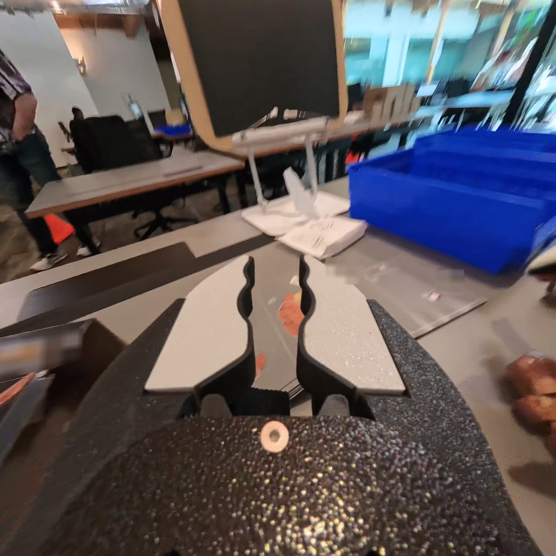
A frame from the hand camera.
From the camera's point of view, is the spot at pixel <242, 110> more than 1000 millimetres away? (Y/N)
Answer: N
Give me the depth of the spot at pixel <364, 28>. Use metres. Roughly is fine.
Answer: 4.99 metres
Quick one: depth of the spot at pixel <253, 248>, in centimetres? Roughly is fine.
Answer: 43 centimetres
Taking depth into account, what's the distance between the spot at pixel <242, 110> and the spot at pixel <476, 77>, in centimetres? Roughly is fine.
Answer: 554 centimetres
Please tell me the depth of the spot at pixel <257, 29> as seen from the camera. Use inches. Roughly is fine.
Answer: 16 inches
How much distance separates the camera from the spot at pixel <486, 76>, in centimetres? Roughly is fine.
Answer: 366 centimetres
